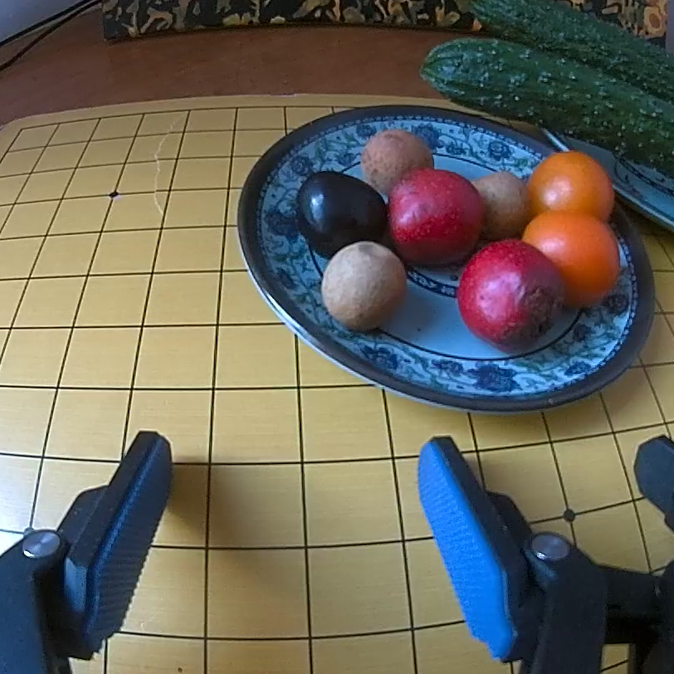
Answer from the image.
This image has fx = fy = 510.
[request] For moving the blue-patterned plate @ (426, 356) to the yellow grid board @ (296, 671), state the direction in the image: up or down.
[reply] Down.
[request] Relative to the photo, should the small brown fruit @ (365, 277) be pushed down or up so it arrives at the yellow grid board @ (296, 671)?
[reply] Down.
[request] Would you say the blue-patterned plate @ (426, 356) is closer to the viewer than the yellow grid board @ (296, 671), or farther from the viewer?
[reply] Farther.
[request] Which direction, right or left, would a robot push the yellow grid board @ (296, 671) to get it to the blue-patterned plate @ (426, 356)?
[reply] Right.
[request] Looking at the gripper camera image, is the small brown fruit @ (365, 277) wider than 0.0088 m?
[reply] Yes.
